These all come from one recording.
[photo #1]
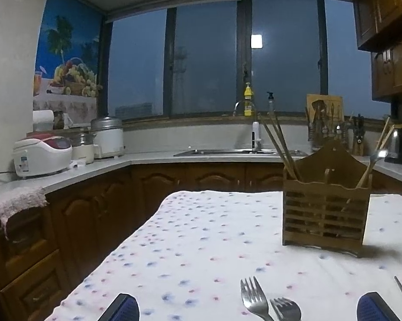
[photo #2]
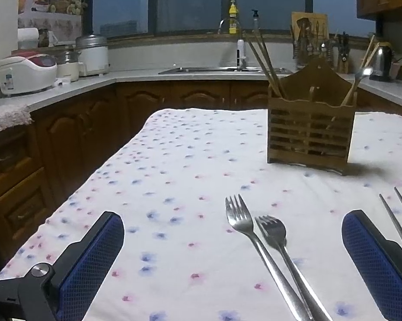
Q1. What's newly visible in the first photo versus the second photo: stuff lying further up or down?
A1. up

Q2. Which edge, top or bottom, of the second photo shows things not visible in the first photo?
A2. bottom

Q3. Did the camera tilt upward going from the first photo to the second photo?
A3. no

